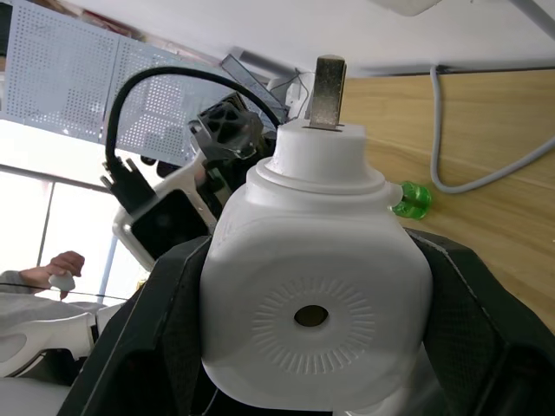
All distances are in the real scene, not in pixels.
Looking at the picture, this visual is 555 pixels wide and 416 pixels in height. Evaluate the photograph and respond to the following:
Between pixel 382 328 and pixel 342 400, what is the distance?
2.4cm

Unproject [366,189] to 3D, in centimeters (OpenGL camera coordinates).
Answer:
(2.1, 0.4, -8.0)

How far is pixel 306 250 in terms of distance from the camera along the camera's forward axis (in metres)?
0.074

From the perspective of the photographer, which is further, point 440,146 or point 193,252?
point 440,146

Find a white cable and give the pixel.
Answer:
[487, 178]

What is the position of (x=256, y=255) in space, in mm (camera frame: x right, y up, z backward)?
(-5, -10, -74)

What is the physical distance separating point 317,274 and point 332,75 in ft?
0.160

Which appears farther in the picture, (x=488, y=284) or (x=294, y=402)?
(x=294, y=402)

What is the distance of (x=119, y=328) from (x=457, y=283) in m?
0.068

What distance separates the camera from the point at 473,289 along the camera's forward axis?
66mm

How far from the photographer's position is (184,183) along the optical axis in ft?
0.663

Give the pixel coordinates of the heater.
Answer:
(316, 294)

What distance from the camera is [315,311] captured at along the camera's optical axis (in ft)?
0.275

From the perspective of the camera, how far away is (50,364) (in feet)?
1.061

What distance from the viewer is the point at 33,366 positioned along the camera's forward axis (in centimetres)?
31.9

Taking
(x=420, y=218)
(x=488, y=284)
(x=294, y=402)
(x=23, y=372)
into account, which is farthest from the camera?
(x=420, y=218)

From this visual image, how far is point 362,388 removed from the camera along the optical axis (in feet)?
0.286

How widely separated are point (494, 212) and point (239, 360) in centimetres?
34.2

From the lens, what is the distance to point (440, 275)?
0.080m
